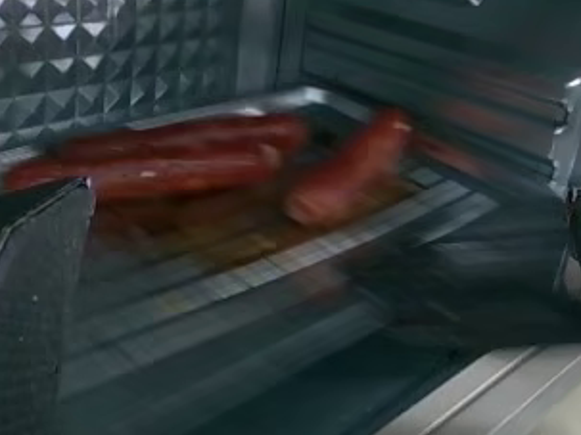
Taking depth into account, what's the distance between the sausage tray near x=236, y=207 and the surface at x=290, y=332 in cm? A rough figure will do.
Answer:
9 cm.
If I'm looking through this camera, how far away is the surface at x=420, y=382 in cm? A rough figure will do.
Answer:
24 cm.
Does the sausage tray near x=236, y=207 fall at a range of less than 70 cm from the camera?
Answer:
Yes.
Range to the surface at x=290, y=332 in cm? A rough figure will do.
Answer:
26 cm.
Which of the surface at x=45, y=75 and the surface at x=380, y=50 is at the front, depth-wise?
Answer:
The surface at x=45, y=75.
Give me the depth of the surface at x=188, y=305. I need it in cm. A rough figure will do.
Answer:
27 cm.
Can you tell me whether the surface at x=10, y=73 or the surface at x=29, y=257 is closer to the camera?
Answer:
The surface at x=29, y=257.
